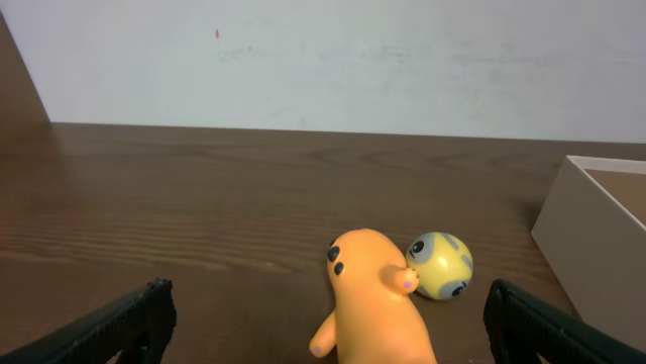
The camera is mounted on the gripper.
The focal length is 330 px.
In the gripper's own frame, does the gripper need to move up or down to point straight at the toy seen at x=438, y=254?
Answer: Down.
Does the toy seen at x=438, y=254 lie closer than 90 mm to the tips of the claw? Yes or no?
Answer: No.
